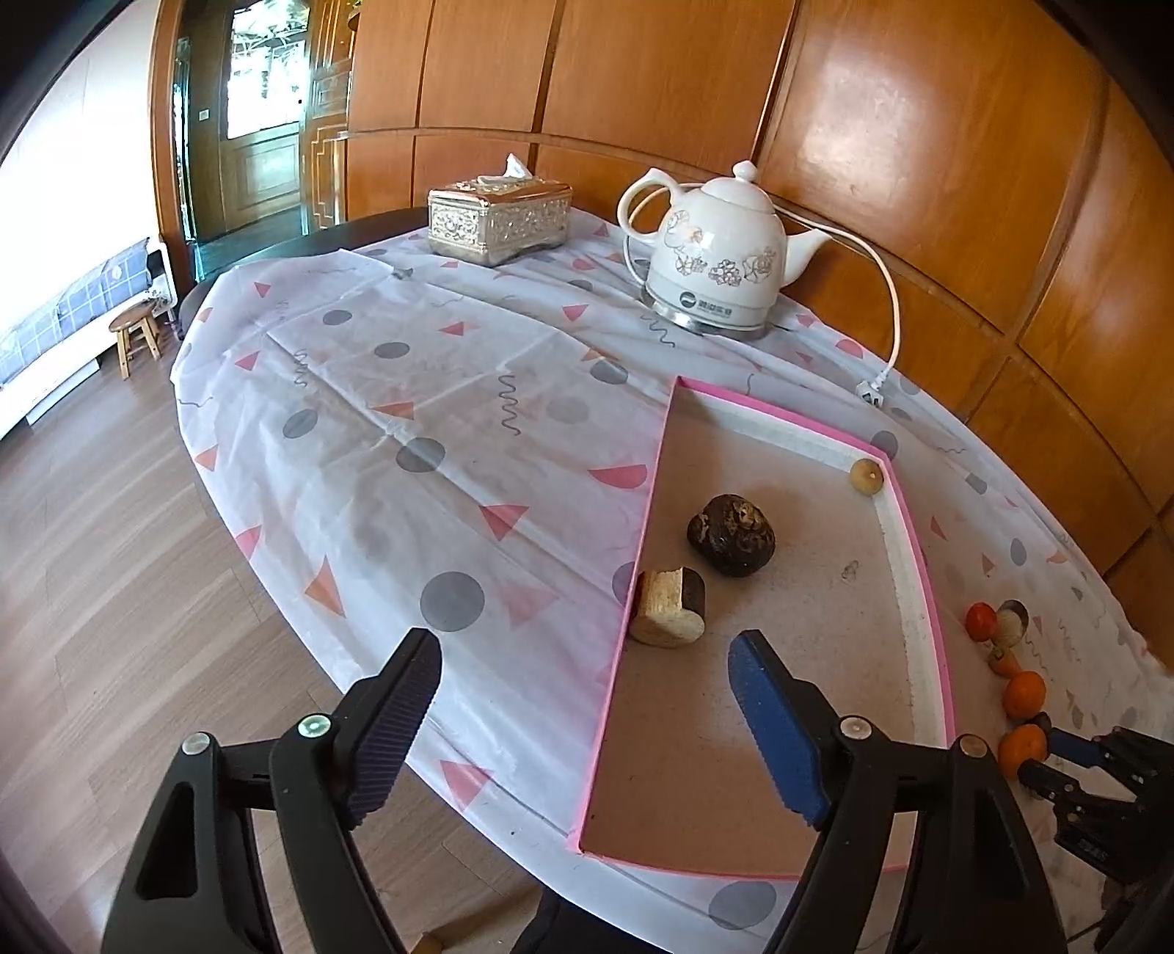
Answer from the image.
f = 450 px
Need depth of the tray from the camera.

157 millimeters

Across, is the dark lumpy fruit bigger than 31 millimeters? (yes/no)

yes

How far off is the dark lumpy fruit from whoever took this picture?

224 millimeters

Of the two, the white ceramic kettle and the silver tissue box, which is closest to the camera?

the white ceramic kettle

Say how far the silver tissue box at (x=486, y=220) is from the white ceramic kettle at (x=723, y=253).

272 millimeters

